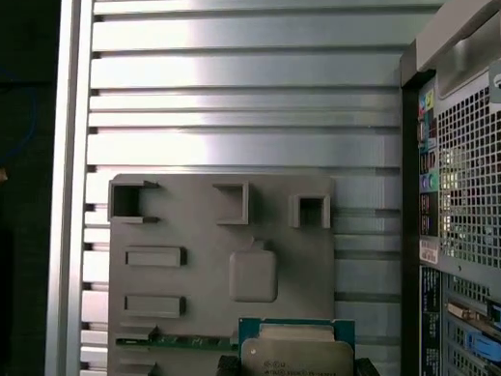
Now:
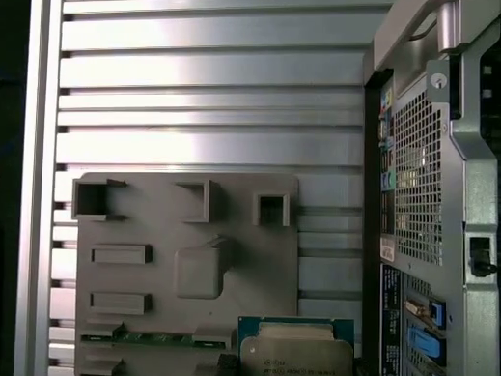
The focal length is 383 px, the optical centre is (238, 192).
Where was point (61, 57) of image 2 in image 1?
[92, 58]
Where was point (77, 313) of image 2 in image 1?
[110, 316]
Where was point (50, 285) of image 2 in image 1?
[82, 288]
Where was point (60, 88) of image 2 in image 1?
[91, 89]
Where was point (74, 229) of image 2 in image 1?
[106, 231]
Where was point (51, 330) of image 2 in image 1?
[83, 333]
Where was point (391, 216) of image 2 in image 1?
[434, 218]
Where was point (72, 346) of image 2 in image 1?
[105, 350]
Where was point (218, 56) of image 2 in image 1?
[249, 57]
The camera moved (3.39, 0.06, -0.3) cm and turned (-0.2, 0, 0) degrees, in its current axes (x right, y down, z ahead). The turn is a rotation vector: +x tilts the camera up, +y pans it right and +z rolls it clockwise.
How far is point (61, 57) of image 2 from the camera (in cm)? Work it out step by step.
In image 1: (92, 58)
Lens distortion: small
With the camera's turn undone = (92, 58) rotated by (0.2, 0, 0) degrees = (92, 56)
Shift in x = 92 - 61 = 31 px
Pixels from centre = 92 - 238 = -146 px
Depth = (focal length × move right - pixels from centre × move ahead) / shift = (383 × 3.39 - (-146) × (-0.3)) / 31 = (1298.37 - 43.8) / 31 = 1254.57 / 31 = 40.5 cm
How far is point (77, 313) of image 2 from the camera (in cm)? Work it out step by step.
In image 1: (110, 316)
Lens distortion: small
With the camera's turn undone = (110, 316) rotated by (0.2, 0, 0) degrees = (110, 315)
Shift in x = 110 - 77 = 33 px
Pixels from centre = 110 - 238 = -128 px
Depth = (focal length × move right - pixels from centre × move ahead) / shift = (383 × 3.39 - (-128) × (-0.3)) / 33 = (1298.37 - 38.4) / 33 = 1259.97 / 33 = 38.2 cm
